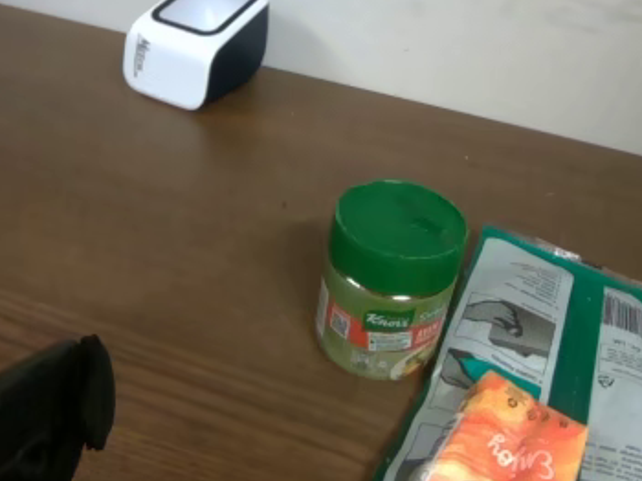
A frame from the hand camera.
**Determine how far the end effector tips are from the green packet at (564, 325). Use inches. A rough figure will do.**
approx 11 inches

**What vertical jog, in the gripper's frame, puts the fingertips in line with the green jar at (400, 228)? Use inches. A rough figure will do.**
Move 3 inches down.

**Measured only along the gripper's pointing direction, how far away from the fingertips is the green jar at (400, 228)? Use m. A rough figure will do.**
0.17 metres along the approach axis.

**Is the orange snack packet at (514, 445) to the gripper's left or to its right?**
Right.

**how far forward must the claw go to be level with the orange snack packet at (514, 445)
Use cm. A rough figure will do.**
Looks like 10 centimetres.

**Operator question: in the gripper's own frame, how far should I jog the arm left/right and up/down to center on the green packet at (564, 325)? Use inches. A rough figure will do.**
You'd move 4 inches right and 6 inches down.

